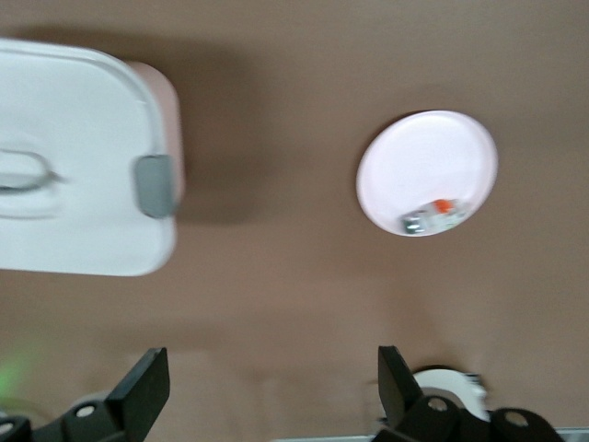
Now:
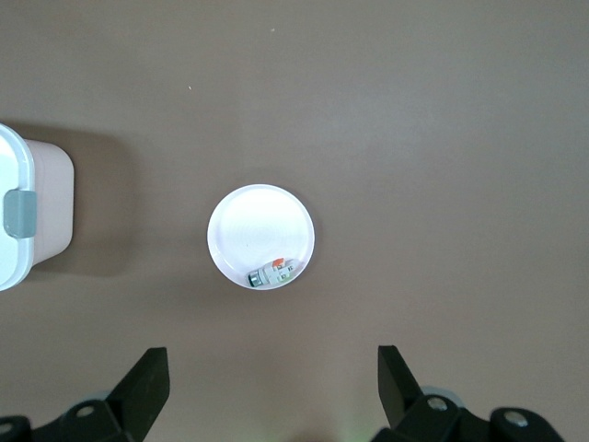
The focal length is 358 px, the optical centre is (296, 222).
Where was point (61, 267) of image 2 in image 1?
hidden
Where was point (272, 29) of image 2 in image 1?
out of view
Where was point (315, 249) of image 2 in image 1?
[489, 187]
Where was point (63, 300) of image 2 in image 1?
[177, 251]
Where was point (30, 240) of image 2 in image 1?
[172, 218]
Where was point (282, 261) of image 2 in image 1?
[445, 202]
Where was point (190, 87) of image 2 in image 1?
out of view
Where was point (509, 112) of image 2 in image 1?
out of view
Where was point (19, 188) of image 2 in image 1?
[151, 153]
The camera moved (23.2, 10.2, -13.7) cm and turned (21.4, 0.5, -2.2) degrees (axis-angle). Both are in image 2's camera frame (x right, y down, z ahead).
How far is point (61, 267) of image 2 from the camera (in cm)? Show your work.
Match in image 1: hidden, so can't triangulate
Estimated depth ≈ 65.1 cm
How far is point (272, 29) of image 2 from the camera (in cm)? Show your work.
Match in image 1: out of view, so can't triangulate
Estimated depth ≈ 58.0 cm
